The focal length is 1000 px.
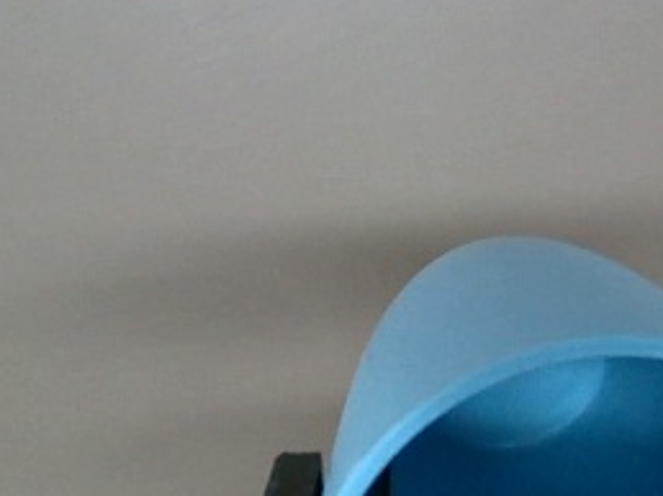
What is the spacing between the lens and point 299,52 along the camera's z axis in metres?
0.298

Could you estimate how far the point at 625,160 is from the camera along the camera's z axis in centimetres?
29.9

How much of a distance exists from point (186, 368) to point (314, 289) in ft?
0.159

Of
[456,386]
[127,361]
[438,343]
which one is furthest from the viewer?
[127,361]

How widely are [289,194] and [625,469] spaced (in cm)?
13.7

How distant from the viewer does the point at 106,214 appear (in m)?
0.314

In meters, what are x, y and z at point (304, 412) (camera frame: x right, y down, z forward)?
(-0.008, 0.051, 0.324)

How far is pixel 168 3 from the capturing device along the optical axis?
0.976 ft

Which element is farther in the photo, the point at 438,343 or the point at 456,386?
the point at 438,343

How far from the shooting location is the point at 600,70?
293 mm

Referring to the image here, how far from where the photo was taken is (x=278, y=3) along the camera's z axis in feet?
0.968

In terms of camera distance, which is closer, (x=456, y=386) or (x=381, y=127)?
(x=456, y=386)

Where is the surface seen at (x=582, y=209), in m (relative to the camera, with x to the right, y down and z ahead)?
(0.077, -0.012, 0.303)

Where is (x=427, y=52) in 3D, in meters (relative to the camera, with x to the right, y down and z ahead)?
(0.029, -0.059, 0.295)

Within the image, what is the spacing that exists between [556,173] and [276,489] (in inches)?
6.97

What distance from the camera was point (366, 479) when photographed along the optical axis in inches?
5.11

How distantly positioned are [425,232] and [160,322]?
8.8 cm

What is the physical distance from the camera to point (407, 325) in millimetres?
176

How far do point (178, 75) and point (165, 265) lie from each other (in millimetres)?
60

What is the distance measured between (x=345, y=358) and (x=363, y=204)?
0.162 feet

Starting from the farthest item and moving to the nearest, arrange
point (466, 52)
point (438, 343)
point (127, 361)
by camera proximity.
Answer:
point (127, 361) → point (466, 52) → point (438, 343)

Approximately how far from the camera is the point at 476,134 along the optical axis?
0.300 meters

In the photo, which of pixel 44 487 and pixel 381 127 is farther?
pixel 44 487
